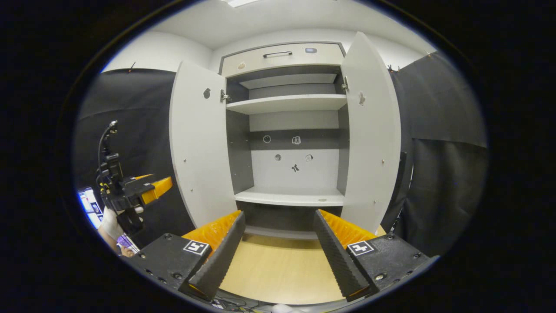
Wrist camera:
The point at (273, 118) and the point at (314, 196): which is further from the camera?
=> The point at (273, 118)
The point at (287, 202) is how far from the camera?
=> 62.8 centimeters
From the camera, how far is the point at (196, 143)?
=> 42.2 centimeters
Judge whether the point at (345, 164) lies more than 110 centimeters away from the camera. Answer yes or no.
=> No
Can you tell me whether the point at (308, 114) or the point at (331, 247) is closer to the camera?
=> The point at (331, 247)
